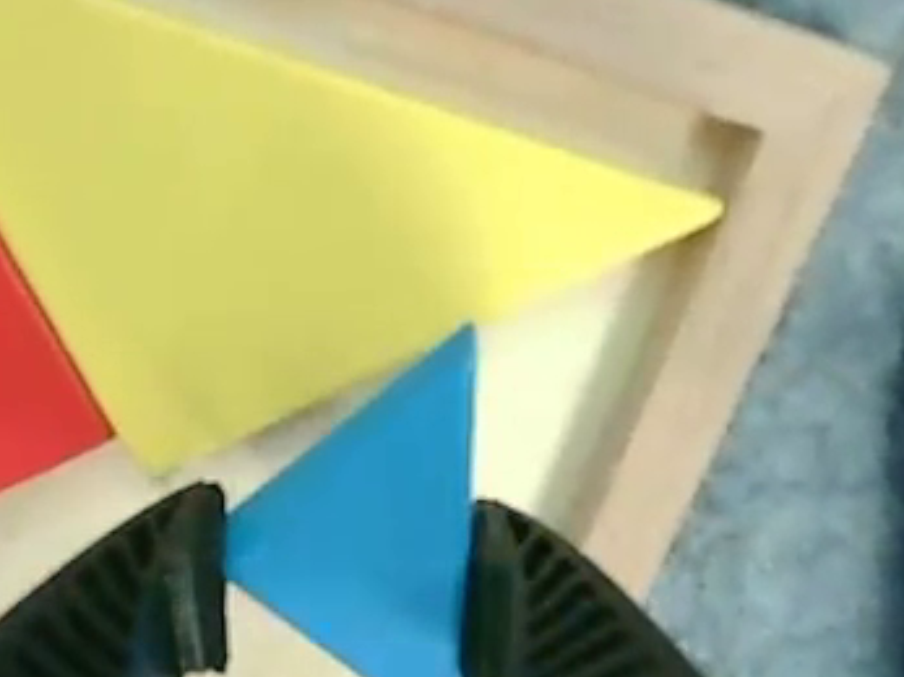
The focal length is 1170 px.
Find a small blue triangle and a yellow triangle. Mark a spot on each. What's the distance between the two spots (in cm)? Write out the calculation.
Small blue triangle: pixel (353, 542), depth ≈ 11.5 cm
Yellow triangle: pixel (243, 230), depth ≈ 12.2 cm
Offset across the image ≈ 3.3 cm
Depth offset = 12.2 - 11.5 = 0.7 cm
Straight-line distance = √(offset across the image² + depth offset²) = √(3.3² + 0.7²) = 3.4 cm
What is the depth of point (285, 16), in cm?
12.0
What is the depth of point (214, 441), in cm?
12.9
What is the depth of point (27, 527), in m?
0.144
